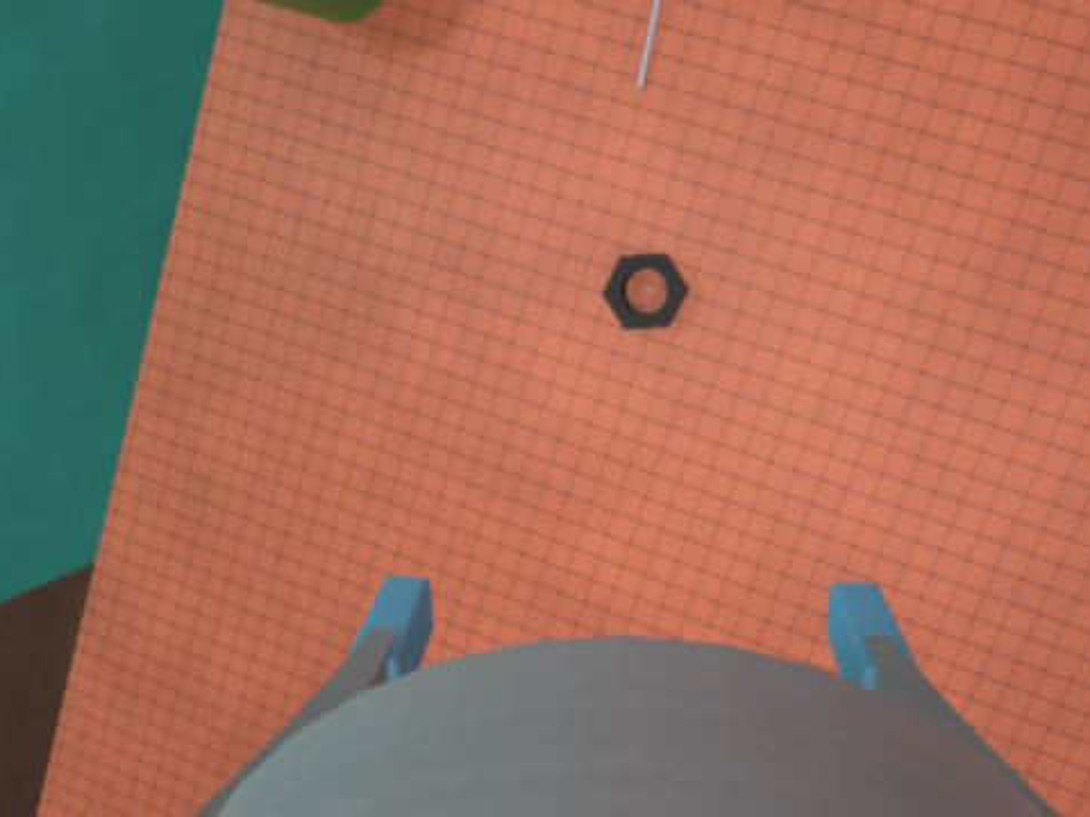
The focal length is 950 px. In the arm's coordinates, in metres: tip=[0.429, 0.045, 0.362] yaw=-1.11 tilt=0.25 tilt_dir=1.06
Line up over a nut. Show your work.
Nut: pixel (623, 278)
Going straight down, the gripper lands at: (718, 394)
Gap right in the picture ≈ -0.040 m
Gap up in the picture ≈ 0.052 m
Picture right, in the arm's axes = (cos(yaw), sin(yaw)) = (cos(-1.11), sin(-1.11)) = (0.445, -0.896)
Picture up, in the arm's axes = (-sin(yaw), cos(yaw)) = (0.896, 0.445)
Move = gap right × picture right + gap up × picture up = -0.040 × (0.445, -0.896) + 0.052 × (0.896, 0.445) = (0.029, 0.059) m
Target = tip + move = (0.429, 0.045) + (0.029, 0.059) = (0.458, 0.104) m
Length of the move = √(0.029² + 0.059²) = 0.066 m
Already lined up (within 0.02 m)? 0.066 ≥ 0.02, so no
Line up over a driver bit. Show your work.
Driver bit: pixel (648, 44)
Going straight down, the gripper lands at: (718, 394)
Gap right in the picture ≈ -0.031 m
Gap up in the picture ≈ 0.153 m
Picture right, in the arm's axes = (cos(yaw), sin(yaw)) = (cos(-1.11), sin(-1.11)) = (0.445, -0.896)
Picture up, in the arm's axes = (-sin(yaw), cos(yaw)) = (0.896, 0.445)
Move = gap right × picture right + gap up × picture up = -0.031 × (0.445, -0.896) + 0.153 × (0.896, 0.445) = (0.123, 0.096) m
Target = tip + move = (0.429, 0.045) + (0.123, 0.096) = (0.552, 0.141) m
Length of the move = √(0.123² + 0.096²) = 0.156 m
Already lined up (within 0.02 m)? 0.156 ≥ 0.02, so no
